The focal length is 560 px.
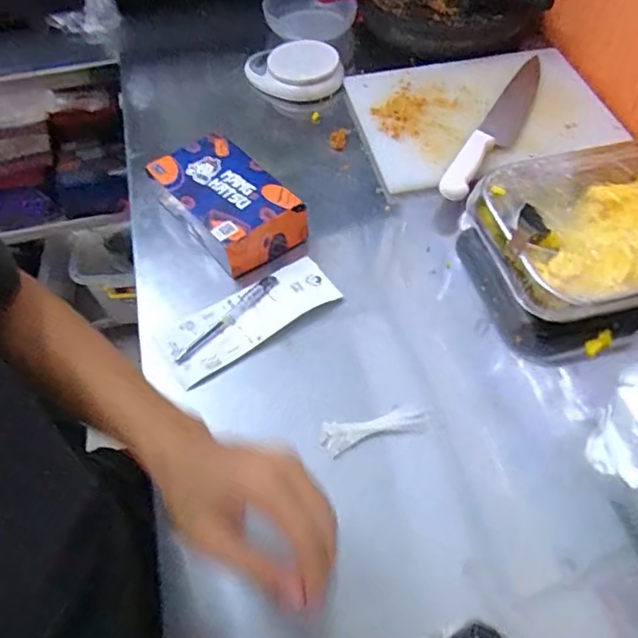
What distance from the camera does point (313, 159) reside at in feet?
2.628

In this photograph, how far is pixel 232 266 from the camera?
653 mm

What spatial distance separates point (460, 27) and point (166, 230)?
549 millimetres

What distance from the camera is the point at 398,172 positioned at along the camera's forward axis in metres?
0.729

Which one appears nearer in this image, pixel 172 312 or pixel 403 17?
pixel 172 312

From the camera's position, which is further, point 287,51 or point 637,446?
point 287,51

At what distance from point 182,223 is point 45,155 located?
69.4cm

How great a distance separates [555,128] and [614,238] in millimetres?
258

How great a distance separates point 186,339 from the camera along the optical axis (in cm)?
60.6

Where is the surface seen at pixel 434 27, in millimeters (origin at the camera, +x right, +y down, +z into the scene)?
(178, -451, 868)

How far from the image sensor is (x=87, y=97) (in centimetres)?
120.7

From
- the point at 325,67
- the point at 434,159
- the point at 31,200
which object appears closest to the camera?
the point at 434,159

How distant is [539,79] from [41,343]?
759mm

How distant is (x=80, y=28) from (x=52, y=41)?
0.178 feet

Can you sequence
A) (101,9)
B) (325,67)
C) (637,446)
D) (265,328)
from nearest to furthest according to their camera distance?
(637,446)
(265,328)
(325,67)
(101,9)

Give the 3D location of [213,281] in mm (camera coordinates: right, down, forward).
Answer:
(-124, -44, 657)

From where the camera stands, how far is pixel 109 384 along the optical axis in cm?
39.1

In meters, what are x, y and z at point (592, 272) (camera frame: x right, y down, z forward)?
(0.290, -0.049, 0.593)

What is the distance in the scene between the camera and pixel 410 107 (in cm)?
80.1

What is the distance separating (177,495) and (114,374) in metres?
0.104

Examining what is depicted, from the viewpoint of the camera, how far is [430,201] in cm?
70.5

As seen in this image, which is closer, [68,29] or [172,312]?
[172,312]

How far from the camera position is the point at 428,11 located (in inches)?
34.55
